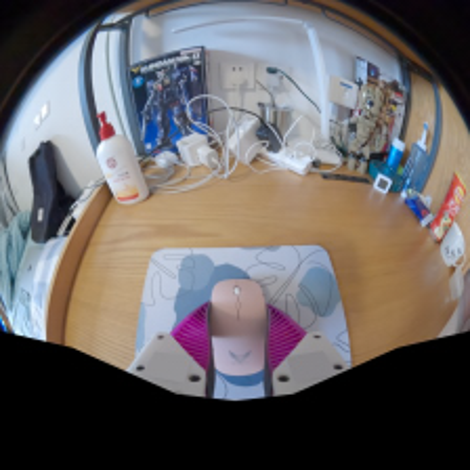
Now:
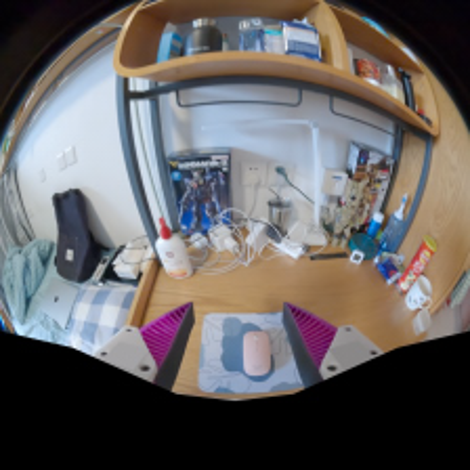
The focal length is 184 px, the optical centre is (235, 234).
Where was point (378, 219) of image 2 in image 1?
[399, 146]
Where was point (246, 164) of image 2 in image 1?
[228, 64]
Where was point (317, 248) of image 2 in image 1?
[330, 167]
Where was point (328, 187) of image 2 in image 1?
[336, 96]
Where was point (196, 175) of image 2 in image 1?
[161, 75]
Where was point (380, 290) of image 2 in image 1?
[413, 233]
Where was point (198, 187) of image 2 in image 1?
[163, 89]
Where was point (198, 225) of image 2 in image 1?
[165, 140]
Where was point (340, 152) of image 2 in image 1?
[346, 65]
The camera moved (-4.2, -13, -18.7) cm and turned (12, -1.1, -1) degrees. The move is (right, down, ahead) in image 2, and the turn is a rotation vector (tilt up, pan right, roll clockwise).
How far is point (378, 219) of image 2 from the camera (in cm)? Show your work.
In image 1: (399, 146)
Lens distortion: too large to triangulate
Depth by eye ≈ 55.0 cm
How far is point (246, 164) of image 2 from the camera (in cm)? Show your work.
In image 1: (228, 64)
Lens distortion: too large to triangulate
Depth by eye ≈ 58.4 cm
